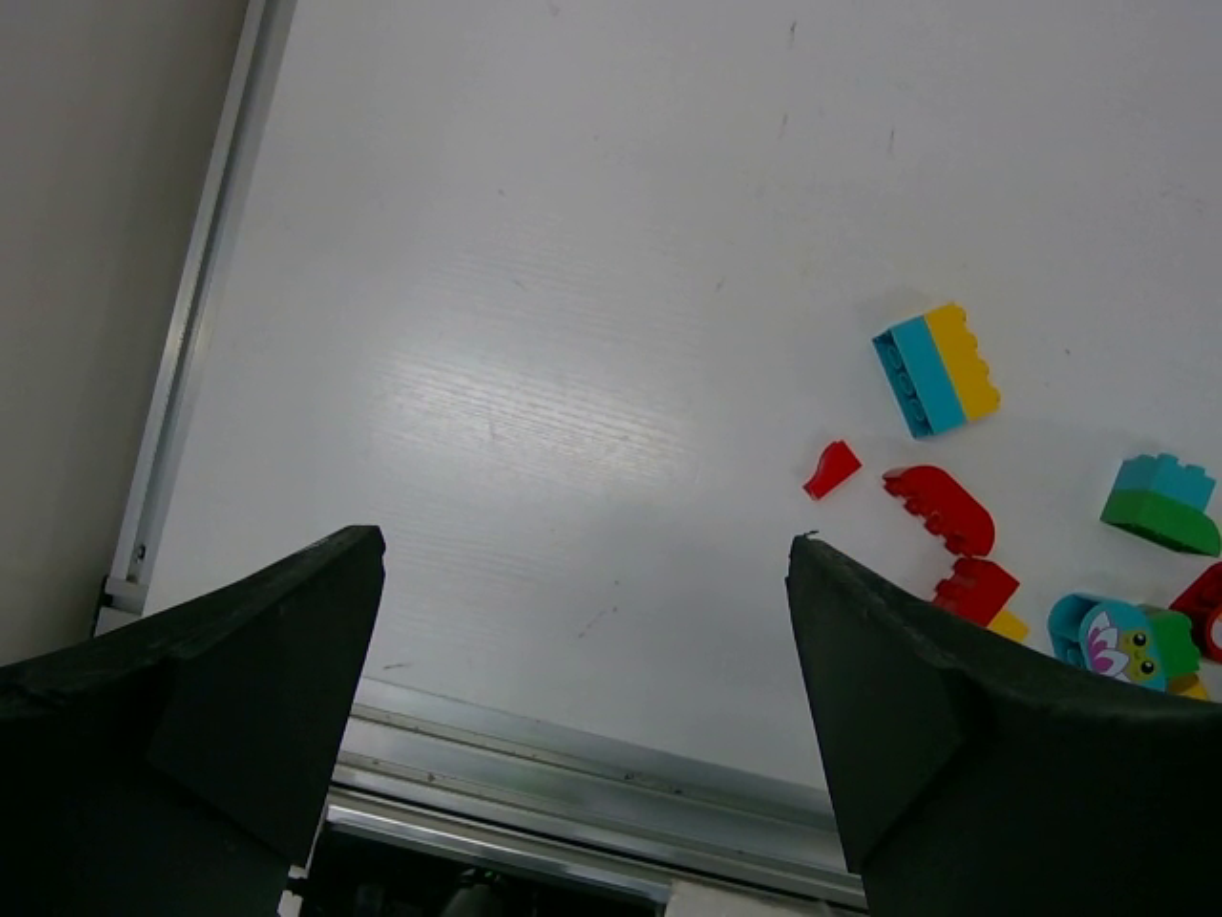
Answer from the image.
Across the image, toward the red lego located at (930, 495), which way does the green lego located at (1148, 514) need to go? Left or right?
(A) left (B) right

A

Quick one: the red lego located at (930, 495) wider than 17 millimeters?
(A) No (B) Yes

B

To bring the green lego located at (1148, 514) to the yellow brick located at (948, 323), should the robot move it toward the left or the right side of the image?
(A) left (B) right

A

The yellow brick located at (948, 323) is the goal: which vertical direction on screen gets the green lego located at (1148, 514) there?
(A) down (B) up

B

